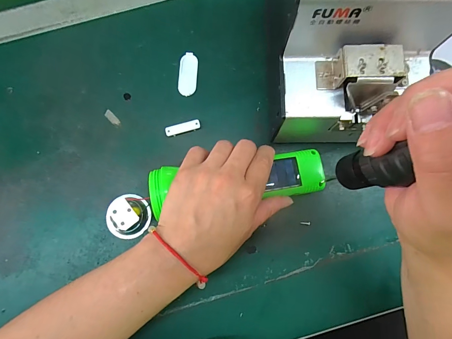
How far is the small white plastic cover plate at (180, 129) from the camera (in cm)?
31.1
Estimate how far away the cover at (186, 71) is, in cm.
32.5
